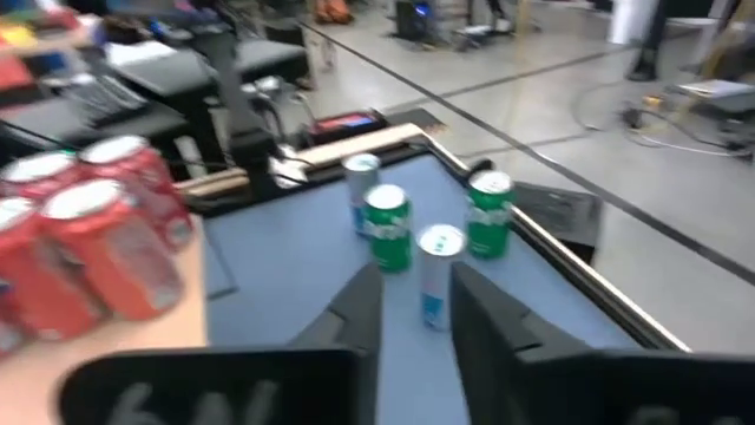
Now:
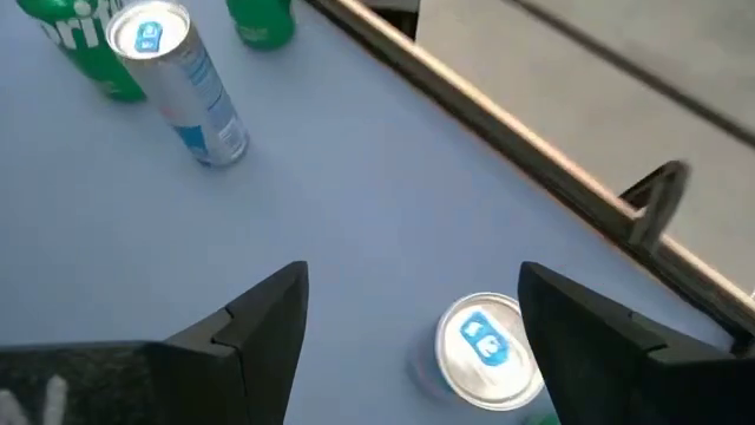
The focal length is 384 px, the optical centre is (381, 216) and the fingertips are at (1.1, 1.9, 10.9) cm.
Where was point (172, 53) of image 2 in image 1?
[451, 255]
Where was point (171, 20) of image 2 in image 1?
[453, 237]
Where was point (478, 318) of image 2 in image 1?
out of view
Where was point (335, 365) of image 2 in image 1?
out of view
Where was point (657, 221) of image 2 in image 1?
out of view
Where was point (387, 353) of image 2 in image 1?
out of view
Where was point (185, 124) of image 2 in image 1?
[433, 295]
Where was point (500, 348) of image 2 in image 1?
out of view
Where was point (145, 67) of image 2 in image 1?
[430, 259]
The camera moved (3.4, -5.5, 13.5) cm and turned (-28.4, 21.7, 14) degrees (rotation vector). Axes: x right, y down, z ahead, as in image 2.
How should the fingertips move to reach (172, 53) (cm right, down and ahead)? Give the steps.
Match in image 1: (451, 255)
Lens distortion: small
Without the rotation = (451, 255) rotated by (28.4, -21.7, -14) degrees = (284, 54)
Parallax in x = 284 - 172 = 112 px
Pixels from centre = 284 - 381 = -97 px
Depth = (focal length * move right - pixels from centre * move ahead) / parallax = (384 * 3.4 - (-97) * 13.5) / 112 = (1305.6 - (-1309.5)) / 112 = 2615.1 / 112 = 23.3 cm
Right of the camera: about -12.8 cm
Down from the camera: about -10.0 cm
From the fingertips = (right, down, depth) - fingertips = (-12.8, -10.0, 23.3) - (1.1, 1.9, 10.9) = (-13.9, -11.9, 12.4) cm
Between the fingers? no
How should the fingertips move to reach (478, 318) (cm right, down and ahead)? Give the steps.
Match in image 1: out of view, so can't triangulate
Estimated depth: about 18.3 cm
Right of the camera = (x - centre x) * depth / focal length = (478 - 381) * 18.3 / 384 = 4.6 cm
Down from the camera = (y - centre y) * depth / focal length = (318 - 216) * 18.3 / 384 = 4.9 cm
From the fingertips = (right, down, depth) - fingertips = (4.6, 4.9, 18.3) - (1.1, 1.9, 10.9) = (3.5, 3.0, 7.4) cm
Between the fingers? no
